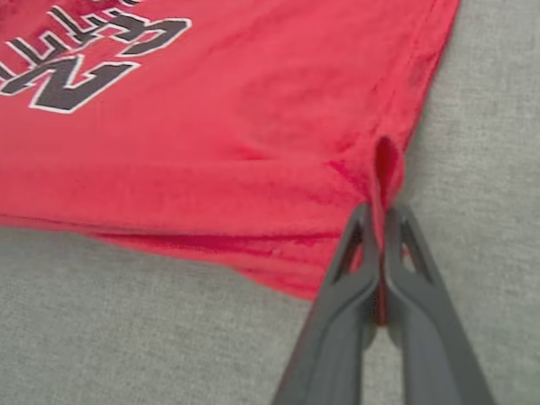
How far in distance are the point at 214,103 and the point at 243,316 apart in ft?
0.330

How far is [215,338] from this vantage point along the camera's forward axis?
0.179 metres

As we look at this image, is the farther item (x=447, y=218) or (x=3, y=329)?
(x=3, y=329)

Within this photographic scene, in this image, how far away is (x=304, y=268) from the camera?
15.8 centimetres

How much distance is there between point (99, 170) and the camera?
0.205m

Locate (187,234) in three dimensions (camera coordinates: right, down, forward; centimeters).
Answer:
(-3.1, 1.3, 18.7)

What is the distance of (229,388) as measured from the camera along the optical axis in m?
0.168

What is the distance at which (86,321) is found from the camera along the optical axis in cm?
20.9

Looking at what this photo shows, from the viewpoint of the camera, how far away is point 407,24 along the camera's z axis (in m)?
0.213

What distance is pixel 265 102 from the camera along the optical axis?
8.25 inches

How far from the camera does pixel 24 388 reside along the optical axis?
0.209 m

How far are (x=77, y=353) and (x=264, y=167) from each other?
111mm

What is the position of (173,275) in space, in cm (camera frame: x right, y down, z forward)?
(-3.9, 3.0, 19.9)

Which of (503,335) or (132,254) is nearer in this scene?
(503,335)

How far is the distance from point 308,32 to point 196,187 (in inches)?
4.26

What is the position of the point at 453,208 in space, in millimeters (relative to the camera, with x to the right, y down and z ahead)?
(69, 3, 158)

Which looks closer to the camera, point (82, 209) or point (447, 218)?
point (447, 218)

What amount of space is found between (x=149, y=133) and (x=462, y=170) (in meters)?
0.139

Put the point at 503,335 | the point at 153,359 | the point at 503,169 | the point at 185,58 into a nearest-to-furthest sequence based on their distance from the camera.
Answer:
the point at 503,335 → the point at 503,169 → the point at 153,359 → the point at 185,58

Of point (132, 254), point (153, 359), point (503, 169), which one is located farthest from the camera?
point (132, 254)

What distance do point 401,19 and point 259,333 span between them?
0.545 feet

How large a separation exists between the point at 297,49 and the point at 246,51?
0.028m

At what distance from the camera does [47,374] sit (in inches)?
8.13
